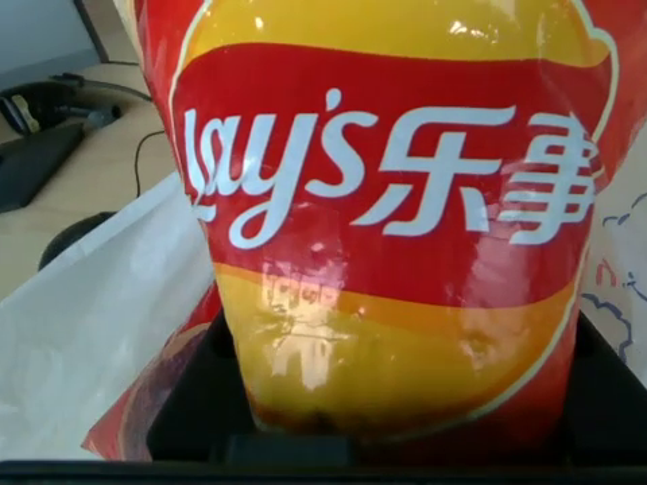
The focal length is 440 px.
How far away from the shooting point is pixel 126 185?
1.572 feet

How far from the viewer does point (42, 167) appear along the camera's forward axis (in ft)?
1.80

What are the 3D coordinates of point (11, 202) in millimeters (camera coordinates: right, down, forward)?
(-338, -43, 508)

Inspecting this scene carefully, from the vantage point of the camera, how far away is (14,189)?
1.731 feet

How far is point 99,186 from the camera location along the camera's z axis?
0.50 meters

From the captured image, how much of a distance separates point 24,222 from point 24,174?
99mm

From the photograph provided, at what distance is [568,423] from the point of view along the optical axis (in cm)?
6.6

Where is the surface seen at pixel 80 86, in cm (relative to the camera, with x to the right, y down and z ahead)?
(-33.9, -21.8, 64.8)

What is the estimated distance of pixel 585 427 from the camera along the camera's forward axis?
65 mm

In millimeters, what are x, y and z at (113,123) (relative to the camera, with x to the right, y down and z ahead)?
(-285, -163, 631)

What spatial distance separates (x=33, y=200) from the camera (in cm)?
51.9

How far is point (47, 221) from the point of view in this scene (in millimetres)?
468

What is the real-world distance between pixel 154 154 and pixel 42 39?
144mm

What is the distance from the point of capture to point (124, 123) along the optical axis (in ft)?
2.03
